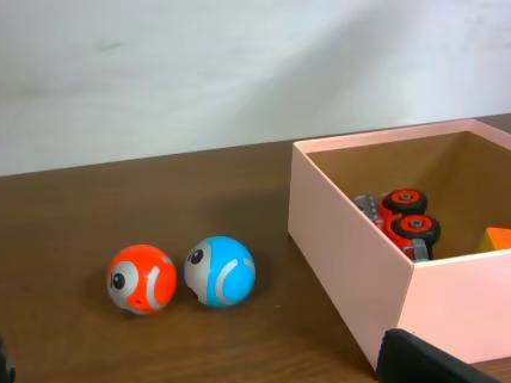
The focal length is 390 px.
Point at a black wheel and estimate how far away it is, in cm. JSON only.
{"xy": [405, 202], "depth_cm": 33.0}
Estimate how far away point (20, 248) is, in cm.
43.6
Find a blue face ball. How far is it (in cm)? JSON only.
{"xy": [219, 266], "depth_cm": 30.1}
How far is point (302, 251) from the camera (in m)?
0.387
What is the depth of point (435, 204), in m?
0.418
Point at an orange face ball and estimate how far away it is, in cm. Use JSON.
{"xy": [142, 269], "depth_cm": 30.4}
